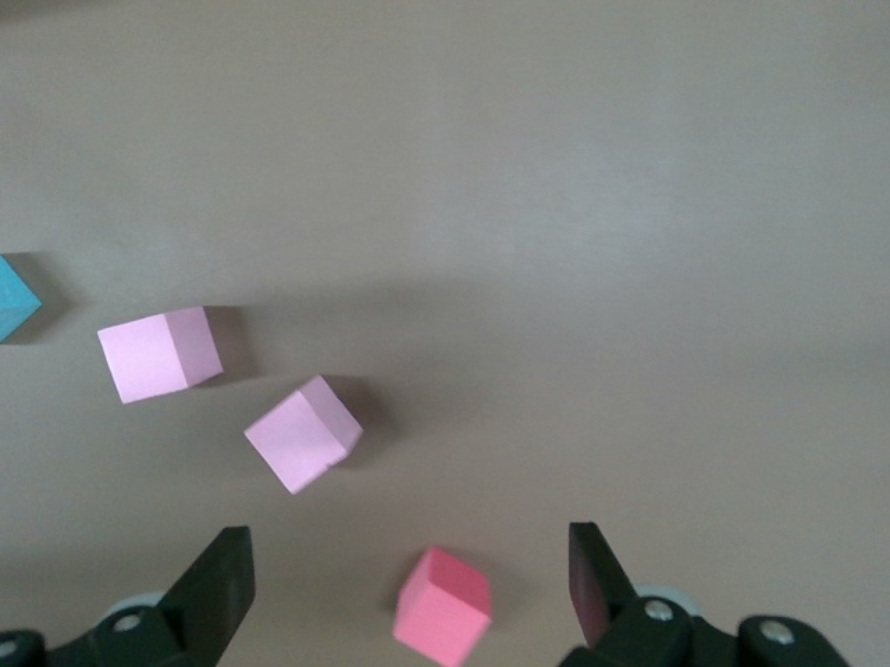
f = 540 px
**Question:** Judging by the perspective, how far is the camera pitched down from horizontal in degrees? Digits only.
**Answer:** 82

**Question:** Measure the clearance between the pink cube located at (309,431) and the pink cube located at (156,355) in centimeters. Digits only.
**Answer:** 6

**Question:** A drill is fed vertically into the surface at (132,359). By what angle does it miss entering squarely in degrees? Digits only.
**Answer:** 1

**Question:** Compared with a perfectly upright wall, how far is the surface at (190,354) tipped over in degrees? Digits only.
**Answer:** 0

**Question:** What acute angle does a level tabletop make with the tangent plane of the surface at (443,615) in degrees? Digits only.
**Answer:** 1

